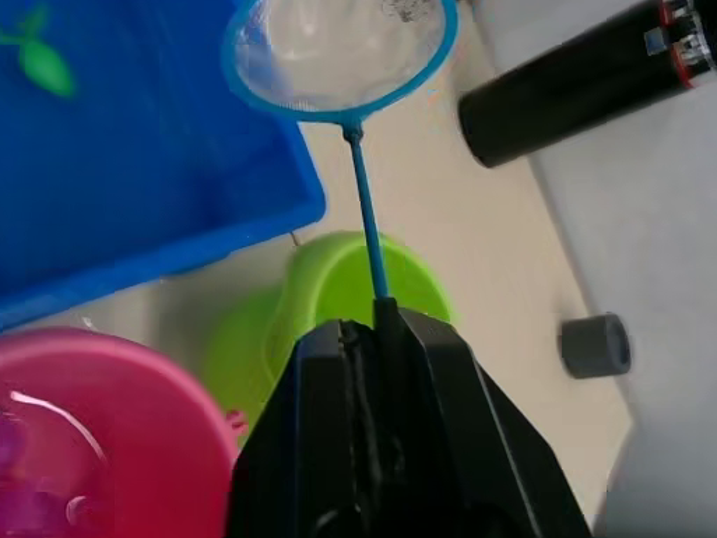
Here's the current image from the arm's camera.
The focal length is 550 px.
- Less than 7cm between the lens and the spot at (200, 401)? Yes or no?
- no
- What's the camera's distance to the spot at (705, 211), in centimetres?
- 54.1cm
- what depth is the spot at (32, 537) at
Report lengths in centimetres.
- 17.6cm
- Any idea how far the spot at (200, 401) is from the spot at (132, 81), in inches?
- 6.8in
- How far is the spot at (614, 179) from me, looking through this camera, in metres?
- 0.581m
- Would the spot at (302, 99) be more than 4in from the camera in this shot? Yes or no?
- yes
